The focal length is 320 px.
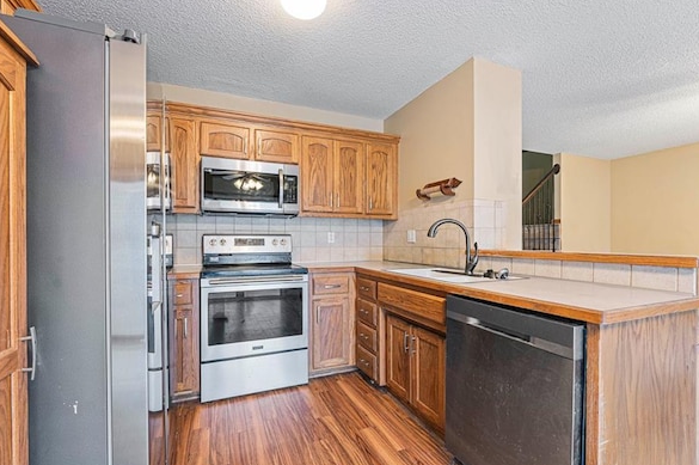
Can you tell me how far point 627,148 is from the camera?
4.88 m

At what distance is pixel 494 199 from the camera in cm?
237

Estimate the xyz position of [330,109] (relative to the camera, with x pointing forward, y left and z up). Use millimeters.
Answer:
(3243, 191, 1217)

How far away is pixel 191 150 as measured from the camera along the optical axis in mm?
2540

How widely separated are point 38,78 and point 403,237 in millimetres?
2688

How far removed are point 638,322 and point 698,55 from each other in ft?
8.14

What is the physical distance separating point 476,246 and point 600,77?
192 cm

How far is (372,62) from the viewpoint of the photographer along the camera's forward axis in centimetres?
238

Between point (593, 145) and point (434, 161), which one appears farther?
point (593, 145)

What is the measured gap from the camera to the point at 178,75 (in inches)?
101

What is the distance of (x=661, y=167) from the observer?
195 inches

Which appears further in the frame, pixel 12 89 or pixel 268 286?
pixel 268 286

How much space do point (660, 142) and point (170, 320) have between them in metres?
6.28

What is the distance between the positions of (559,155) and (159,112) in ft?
18.7

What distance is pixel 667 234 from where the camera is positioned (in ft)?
16.0

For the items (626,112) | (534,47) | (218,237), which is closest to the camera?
(534,47)

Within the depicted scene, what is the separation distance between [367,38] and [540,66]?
1.37 meters

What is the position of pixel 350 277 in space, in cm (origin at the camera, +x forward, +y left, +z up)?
(267, -1, -38)

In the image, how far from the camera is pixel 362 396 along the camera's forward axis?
227 cm

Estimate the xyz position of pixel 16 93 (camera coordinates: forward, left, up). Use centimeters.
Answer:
(82, 83, 35)

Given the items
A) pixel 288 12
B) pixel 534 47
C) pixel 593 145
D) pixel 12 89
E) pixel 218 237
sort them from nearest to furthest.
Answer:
pixel 12 89
pixel 288 12
pixel 534 47
pixel 218 237
pixel 593 145

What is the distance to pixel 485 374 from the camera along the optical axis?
1.35 metres

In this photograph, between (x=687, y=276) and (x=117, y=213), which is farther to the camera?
(x=687, y=276)
